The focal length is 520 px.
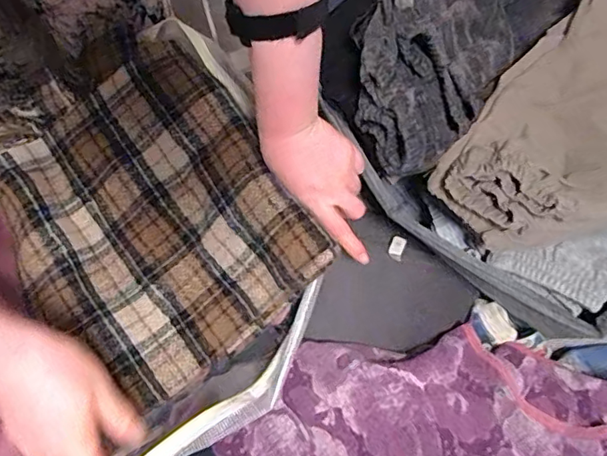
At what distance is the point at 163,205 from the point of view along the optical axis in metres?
0.53

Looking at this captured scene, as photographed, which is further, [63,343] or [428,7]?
[428,7]

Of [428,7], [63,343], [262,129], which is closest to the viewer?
[63,343]

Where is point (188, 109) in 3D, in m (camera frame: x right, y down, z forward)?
(-0.123, -0.126, 0.536)

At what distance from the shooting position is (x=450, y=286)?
0.64 metres

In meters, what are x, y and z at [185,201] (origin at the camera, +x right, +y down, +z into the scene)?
(-0.124, -0.029, 0.533)

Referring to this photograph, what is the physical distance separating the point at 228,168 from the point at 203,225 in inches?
2.52

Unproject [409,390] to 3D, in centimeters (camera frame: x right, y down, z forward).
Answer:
(10.5, 16.2, 54.3)

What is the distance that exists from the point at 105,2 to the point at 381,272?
46.3 cm

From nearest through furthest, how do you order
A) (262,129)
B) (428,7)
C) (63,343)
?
(63,343)
(262,129)
(428,7)

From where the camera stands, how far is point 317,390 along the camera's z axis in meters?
0.54

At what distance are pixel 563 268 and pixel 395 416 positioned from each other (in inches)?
8.60

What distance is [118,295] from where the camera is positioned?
1.728 ft

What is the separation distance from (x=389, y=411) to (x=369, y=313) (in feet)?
0.33

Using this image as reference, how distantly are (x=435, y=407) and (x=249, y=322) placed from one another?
21.1cm

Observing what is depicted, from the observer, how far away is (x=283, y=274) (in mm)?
486

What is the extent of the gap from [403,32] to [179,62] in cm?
24.5

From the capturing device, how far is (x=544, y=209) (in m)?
0.47

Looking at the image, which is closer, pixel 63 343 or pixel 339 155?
pixel 63 343

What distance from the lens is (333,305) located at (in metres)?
0.58

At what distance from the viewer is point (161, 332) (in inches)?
20.07

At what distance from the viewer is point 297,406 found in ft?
1.79
